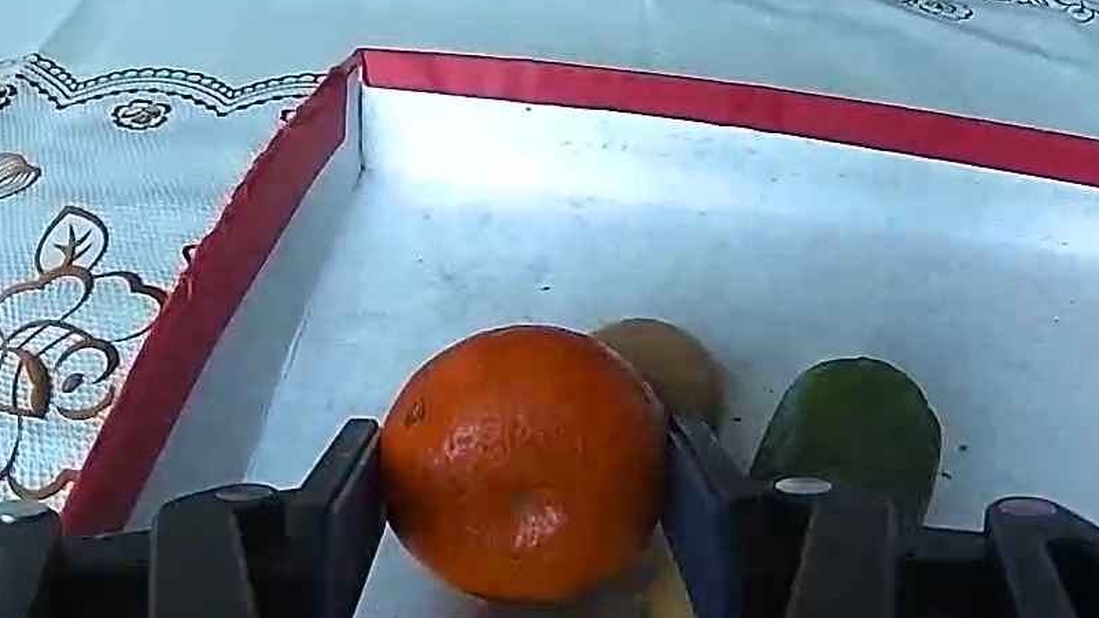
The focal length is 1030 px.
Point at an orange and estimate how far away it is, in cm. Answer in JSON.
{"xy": [520, 451], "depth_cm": 13.3}
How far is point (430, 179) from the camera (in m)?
0.262
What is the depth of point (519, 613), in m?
0.163
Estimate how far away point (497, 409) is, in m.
0.136
